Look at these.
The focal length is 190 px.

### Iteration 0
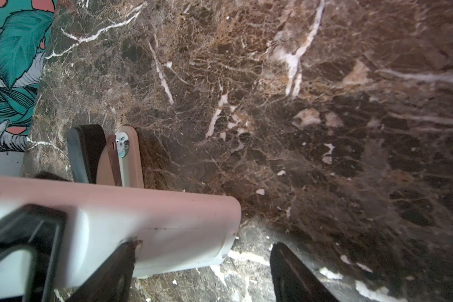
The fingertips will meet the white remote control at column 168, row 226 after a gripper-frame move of 1.6 centimeters to the left, 0.7 centimeters up and 0.9 centimeters forward.

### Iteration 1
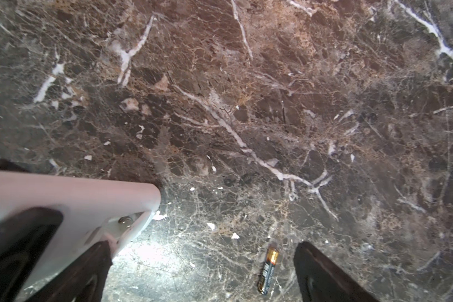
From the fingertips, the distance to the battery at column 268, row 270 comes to 14.0 centimeters.
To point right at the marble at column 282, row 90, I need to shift 9.1 centimeters to the right and 4.8 centimeters up.
